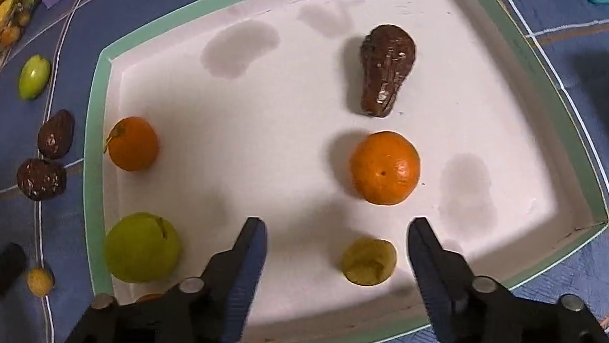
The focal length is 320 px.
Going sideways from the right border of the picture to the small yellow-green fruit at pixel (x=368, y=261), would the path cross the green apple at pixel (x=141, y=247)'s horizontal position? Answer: No
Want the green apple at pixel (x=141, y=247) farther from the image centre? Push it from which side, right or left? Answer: Right
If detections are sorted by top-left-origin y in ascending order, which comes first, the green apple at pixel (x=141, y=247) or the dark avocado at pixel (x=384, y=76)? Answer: The dark avocado
